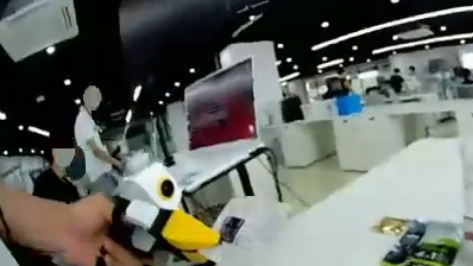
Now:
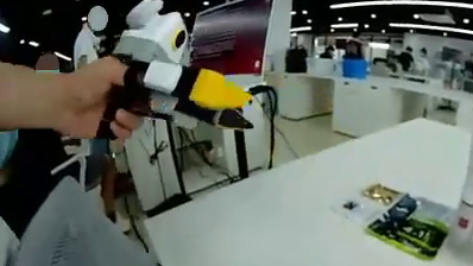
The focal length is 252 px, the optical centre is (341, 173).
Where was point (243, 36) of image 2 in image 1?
[231, 104]
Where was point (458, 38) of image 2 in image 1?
[440, 47]
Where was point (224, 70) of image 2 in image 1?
[222, 138]
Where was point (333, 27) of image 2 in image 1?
[320, 68]
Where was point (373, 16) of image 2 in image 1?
[355, 47]
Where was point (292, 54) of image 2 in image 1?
[286, 104]
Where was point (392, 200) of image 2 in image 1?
[402, 229]
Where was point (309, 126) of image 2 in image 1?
[320, 169]
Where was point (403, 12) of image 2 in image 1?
[382, 36]
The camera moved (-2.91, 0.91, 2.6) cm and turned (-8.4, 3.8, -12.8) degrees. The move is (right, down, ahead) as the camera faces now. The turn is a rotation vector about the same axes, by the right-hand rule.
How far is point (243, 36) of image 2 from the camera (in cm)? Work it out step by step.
Same point in image 1: (231, 104)
Lens distortion: too large to triangulate
Depth ~ 54.0 cm
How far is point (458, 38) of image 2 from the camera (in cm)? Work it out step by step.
Same point in image 1: (440, 47)
Lens distortion: too large to triangulate
Depth ~ 473.3 cm
